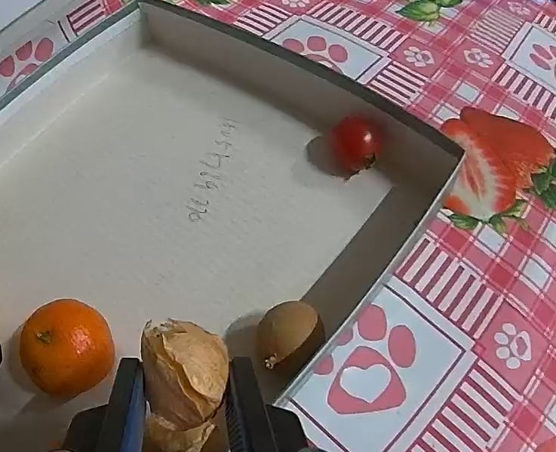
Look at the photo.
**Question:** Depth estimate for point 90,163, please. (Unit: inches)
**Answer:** 9.0 in

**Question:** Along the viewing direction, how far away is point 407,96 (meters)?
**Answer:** 0.247 m

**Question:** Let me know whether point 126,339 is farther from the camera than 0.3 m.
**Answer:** no

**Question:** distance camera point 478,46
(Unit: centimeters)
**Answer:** 26.9 cm

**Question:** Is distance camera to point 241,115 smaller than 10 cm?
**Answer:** no

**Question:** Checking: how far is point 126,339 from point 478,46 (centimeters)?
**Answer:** 27.2 cm

